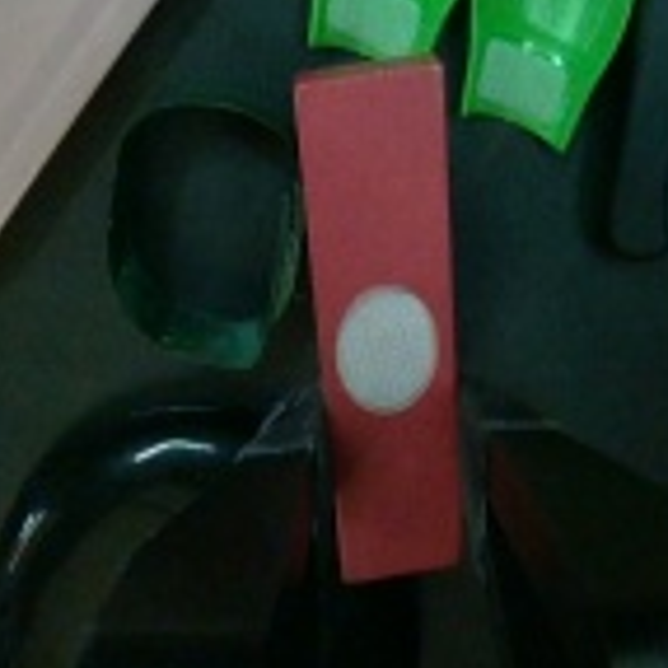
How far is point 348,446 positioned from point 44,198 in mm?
78

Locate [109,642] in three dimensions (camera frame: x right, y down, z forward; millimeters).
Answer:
(-23, 24, 77)

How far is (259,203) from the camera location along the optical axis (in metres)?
0.158

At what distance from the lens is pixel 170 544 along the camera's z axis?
3.64 inches

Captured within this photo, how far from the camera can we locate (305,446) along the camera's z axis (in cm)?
11.7

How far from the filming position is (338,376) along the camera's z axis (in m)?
0.129

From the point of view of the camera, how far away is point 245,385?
16.7 centimetres

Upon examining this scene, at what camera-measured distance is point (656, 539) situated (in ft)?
0.278

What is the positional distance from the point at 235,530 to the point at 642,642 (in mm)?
49

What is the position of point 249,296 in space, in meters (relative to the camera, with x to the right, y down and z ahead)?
(-0.018, -0.006, 0.163)

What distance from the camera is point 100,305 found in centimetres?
16.4

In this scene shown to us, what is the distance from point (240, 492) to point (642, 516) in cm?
5.3

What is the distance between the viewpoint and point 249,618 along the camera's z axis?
79 mm

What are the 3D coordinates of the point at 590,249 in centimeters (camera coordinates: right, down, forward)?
(5.9, -1.4, 16.7)

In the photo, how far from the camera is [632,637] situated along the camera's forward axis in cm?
7.2
